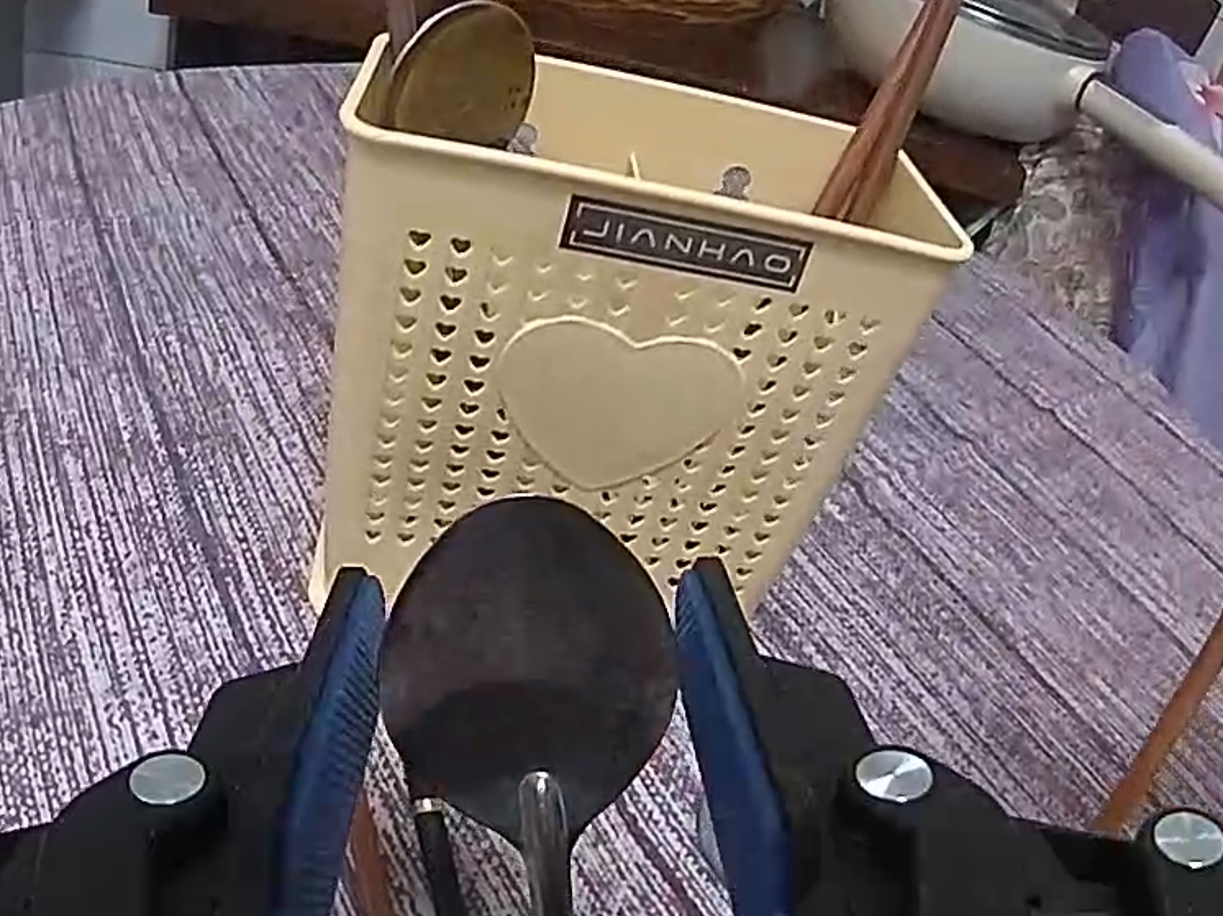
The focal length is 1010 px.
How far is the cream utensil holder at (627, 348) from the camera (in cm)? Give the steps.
Actual span ≈ 13.0 cm
Opposite edges: (336, 319), (904, 356)
Span in the image = √((904 − 336)² + (356 − 319)²) = 569 px
Distance = focal length × actual span ÷ span in the image = 1010 × 13.0 ÷ 569 = 23.1 cm
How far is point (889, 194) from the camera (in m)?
0.253
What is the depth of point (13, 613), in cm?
25.0
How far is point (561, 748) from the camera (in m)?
0.107
